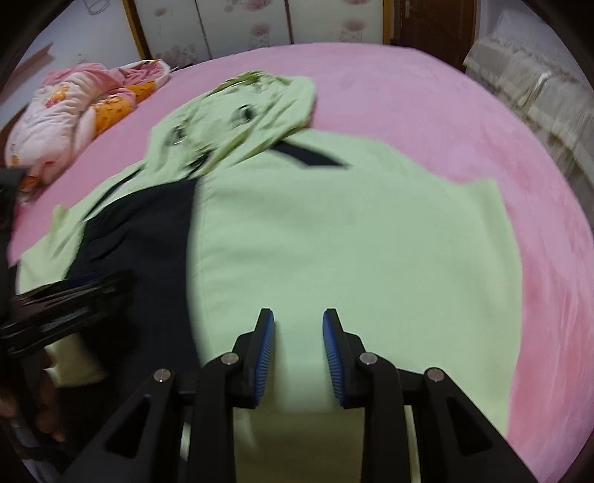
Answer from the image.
Input: Is the green hoodie at 334,242 less than 0.092 metres out from the lens? (yes/no)
Write 'can't see it' for anything that's not in the picture.
Output: no
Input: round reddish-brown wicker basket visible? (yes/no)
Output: no
Input: Depth estimate for point 260,186, please. [metres]
Output: 0.183 metres
